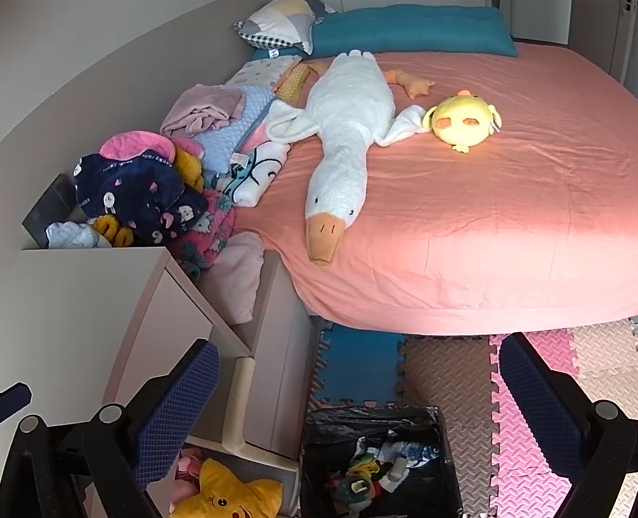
Input: Estimate how far from the lens point (435, 176) is.
a) 1.368 m b) 0.817 m
Output: b)
Input: Distance, point (486, 226) to point (611, 263)?
a) 0.174 m b) 0.834 m c) 0.381 m
Output: c)
Input: Tell me: point (406, 71) or point (174, 178), which is nearer the camera?
a) point (174, 178) b) point (406, 71)
Output: a)
Input: From this vantage point, how far off is point (389, 28)?
a) 1.407 m b) 0.812 m
Output: a)
